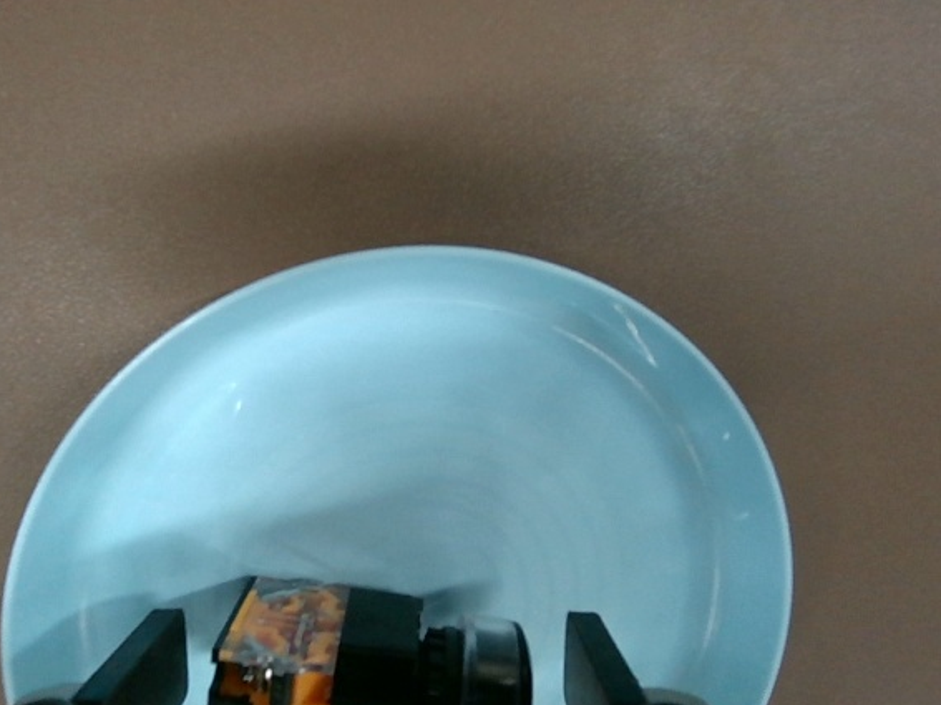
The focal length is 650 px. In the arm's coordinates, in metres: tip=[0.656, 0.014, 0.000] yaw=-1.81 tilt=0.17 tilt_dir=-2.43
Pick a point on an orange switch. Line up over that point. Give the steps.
Orange switch: at (359, 679)
Where the gripper would land: (374, 646)
Error right in the image ≈ -0.005 m
Error up in the image ≈ 0.012 m, ignoring height (the point only appears below the landing spot because of the viewpoint)
Image right, in the arm's axes = (cos(yaw), sin(yaw)) = (cos(-1.81), sin(-1.81)) = (-0.237, -0.972)
Image up, in the arm's axes = (-sin(yaw), cos(yaw)) = (0.972, -0.237)
Move = error right × image right + error up × image up = -0.005 × (-0.237, -0.972) + 0.012 × (0.972, -0.237) = (0.013, 0.002) m
New position = tip + move = (0.656, 0.014) + (0.013, 0.002) = (0.669, 0.016) m
Length of the move = √(0.013² + 0.002²) = 0.013 m
Lined up before the move (within 0.02 m)? 0.013 < 0.02, so yes
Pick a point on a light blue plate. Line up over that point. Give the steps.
Light blue plate: at (427, 397)
Where the gripper would land: (374, 646)
Error right in the image ≈ 0.014 m
Error up in the image ≈ 0.065 m
Image right, in the arm's axes = (cos(yaw), sin(yaw)) = (cos(-1.81), sin(-1.81)) = (-0.237, -0.972)
Image up, in the arm's axes = (-sin(yaw), cos(yaw)) = (0.972, -0.237)
Move = error right × image right + error up × image up = 0.014 × (-0.237, -0.972) + 0.065 × (0.972, -0.237) = (0.060, -0.029) m
New position = tip + move = (0.656, 0.014) + (0.060, -0.029) = (0.716, -0.015) m
Length of the move = √(0.060² + (-0.029)²) = 0.067 m
Lined up before the move (within 0.02 m)? 0.067 ≥ 0.02, so no
